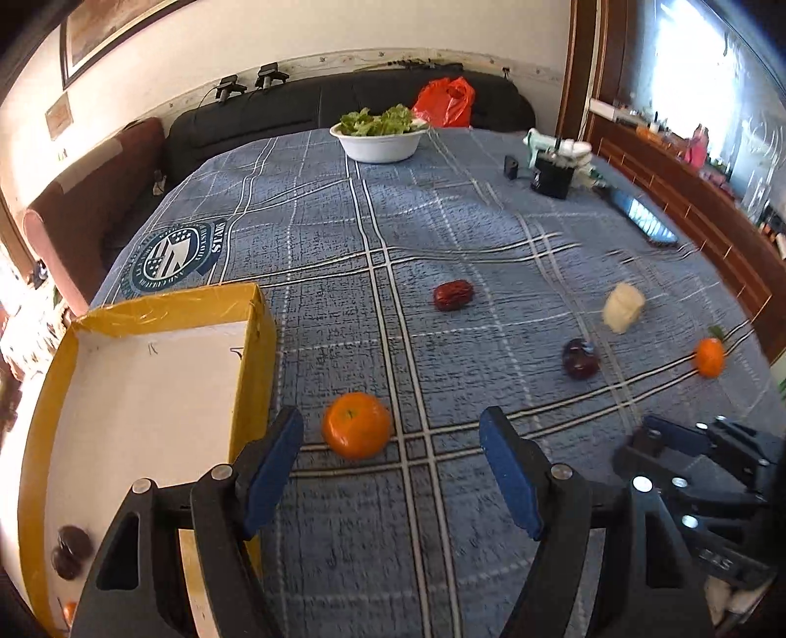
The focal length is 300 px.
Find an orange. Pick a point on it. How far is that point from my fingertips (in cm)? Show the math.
Where the fingertips would meet: pixel (391, 409), depth ≈ 13.1 cm
Orange: pixel (356, 425), depth ≈ 13.9 cm
Forward = object depth − fingertip depth = 13.9 − 13.1 = 0.8 cm
Right of the fingertips ≈ -1.7 cm
Down from the fingertips ≈ 1.1 cm
Total distance = √(forward² + right² + down²) = √(0.8² + (-1.7)² + 1.1²) = 2.2 cm
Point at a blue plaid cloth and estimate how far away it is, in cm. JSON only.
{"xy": [442, 236], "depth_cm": 27.7}
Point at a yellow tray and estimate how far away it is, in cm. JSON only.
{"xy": [256, 344], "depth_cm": 16.2}
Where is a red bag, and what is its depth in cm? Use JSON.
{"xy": [442, 103], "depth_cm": 79.8}
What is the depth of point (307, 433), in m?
0.16
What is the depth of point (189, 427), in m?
0.16
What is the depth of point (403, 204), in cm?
29.9
